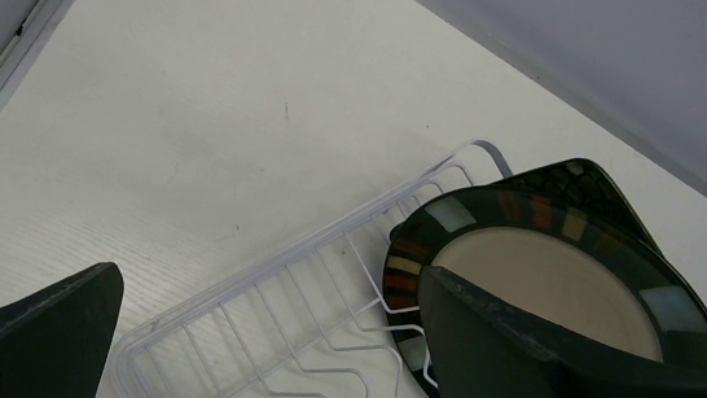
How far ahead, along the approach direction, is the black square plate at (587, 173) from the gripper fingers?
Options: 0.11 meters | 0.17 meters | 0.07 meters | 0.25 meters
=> 0.11 meters
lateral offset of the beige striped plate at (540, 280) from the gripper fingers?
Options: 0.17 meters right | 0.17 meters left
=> 0.17 meters right
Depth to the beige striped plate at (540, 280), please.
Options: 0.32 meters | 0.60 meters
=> 0.32 meters
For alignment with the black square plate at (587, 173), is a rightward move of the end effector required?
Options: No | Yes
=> Yes
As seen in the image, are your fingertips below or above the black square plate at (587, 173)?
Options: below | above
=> below
